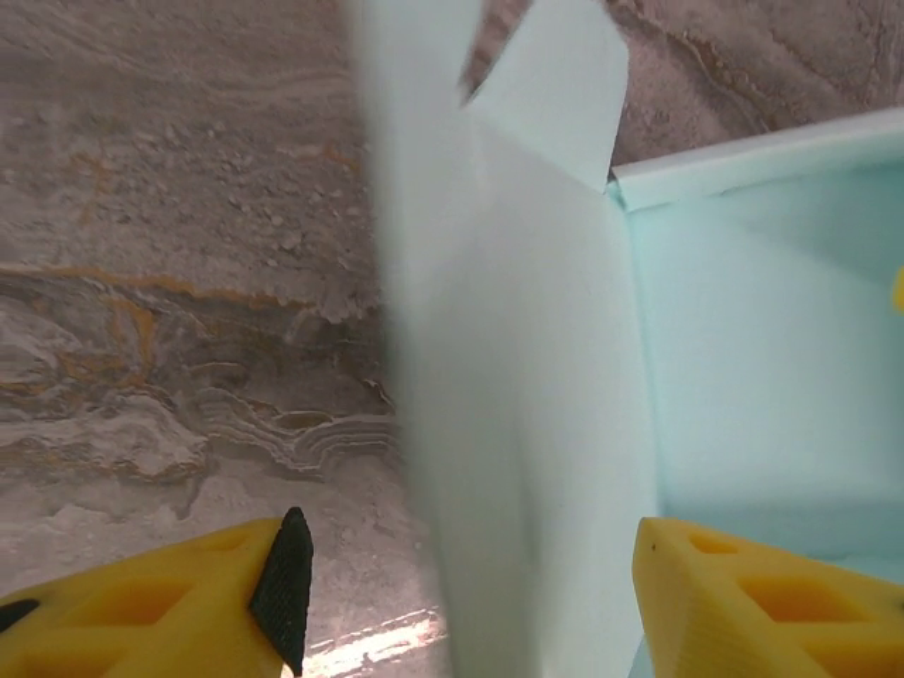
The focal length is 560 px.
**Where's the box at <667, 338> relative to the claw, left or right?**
right

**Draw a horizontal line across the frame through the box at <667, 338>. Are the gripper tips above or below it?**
below

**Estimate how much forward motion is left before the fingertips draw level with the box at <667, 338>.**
14.0 centimetres

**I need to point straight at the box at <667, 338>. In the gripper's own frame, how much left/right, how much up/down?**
8.3 centimetres right / 2.7 centimetres down

